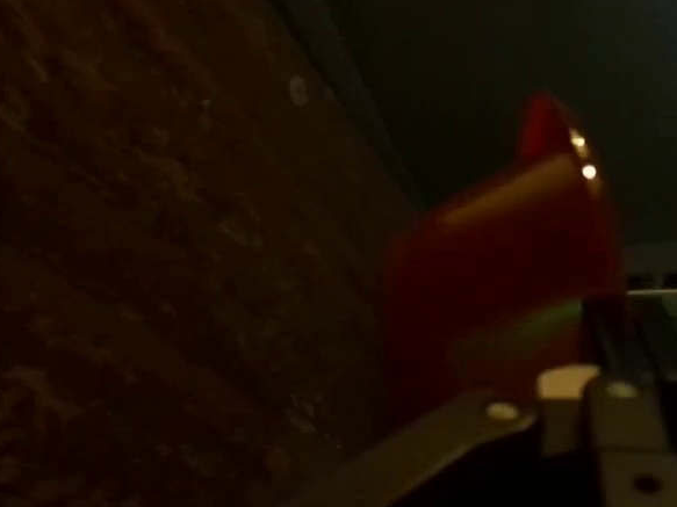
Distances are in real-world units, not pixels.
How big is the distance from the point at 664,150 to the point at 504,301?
1804mm

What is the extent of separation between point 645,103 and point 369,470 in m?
1.77

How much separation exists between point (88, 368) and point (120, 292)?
27 mm

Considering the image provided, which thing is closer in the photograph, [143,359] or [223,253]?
[143,359]

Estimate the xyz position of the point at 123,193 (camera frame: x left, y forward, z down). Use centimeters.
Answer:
(7.0, 29.5, -2.0)

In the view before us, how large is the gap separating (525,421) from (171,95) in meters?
0.23

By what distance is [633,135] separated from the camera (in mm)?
1814

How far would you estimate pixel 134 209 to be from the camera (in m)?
0.30

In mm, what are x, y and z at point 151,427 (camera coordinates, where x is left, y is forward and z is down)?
(62, 300, 59)

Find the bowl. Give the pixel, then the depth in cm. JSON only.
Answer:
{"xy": [504, 281], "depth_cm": 18.2}

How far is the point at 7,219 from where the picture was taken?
25.2cm

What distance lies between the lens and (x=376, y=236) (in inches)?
18.79

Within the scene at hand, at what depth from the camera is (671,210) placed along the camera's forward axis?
6.619ft

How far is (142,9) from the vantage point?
0.31 m

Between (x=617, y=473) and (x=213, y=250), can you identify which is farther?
(x=213, y=250)

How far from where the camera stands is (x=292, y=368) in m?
0.39

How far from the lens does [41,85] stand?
26.6cm

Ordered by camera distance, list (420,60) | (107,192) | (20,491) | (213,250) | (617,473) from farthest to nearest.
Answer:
(420,60) > (213,250) > (107,192) > (20,491) > (617,473)
